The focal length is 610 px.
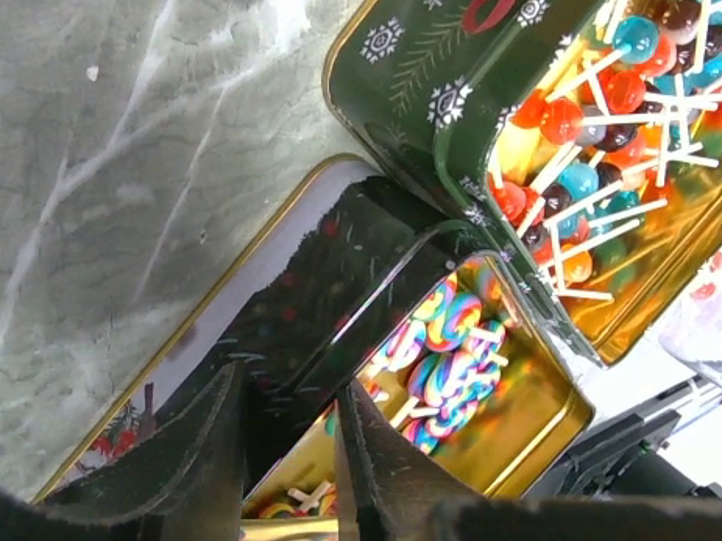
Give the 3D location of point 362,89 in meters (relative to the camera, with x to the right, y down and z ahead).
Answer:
(0.000, -0.043, 0.149)

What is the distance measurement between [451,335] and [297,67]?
11.7 cm

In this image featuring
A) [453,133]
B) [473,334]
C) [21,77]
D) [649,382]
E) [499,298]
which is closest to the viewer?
[21,77]

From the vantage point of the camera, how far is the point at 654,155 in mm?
248

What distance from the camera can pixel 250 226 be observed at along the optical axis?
167mm

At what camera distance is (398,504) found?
7.1cm

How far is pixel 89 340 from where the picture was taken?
153mm

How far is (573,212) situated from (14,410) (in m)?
0.196

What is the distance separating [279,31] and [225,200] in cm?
4.3

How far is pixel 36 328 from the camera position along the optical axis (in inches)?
5.59

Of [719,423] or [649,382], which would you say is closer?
[649,382]

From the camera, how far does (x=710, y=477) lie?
0.814 metres

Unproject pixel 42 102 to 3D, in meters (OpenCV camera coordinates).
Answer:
(-0.063, -0.033, 0.118)

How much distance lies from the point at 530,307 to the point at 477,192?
0.081 m

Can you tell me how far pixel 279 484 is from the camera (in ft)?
0.695

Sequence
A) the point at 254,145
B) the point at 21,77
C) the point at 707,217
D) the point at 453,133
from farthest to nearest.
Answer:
the point at 707,217
the point at 254,145
the point at 453,133
the point at 21,77

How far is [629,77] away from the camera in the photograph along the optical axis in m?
0.218

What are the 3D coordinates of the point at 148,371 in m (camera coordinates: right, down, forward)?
(-0.060, 0.029, 0.167)

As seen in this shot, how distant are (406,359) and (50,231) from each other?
0.129 meters

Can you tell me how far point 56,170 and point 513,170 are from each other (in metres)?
0.147

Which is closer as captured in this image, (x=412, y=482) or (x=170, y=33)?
(x=412, y=482)

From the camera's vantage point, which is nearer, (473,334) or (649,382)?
(473,334)

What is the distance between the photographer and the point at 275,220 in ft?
0.564
